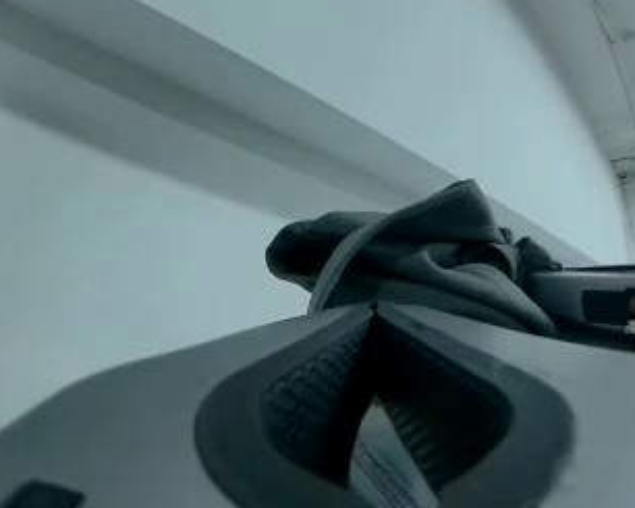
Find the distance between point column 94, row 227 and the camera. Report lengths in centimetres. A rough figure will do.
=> 40
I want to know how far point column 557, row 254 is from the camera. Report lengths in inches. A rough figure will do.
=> 47
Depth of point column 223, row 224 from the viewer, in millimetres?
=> 502
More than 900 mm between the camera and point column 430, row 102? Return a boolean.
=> False
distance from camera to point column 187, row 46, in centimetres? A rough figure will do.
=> 34
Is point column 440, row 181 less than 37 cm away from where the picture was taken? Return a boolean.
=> False
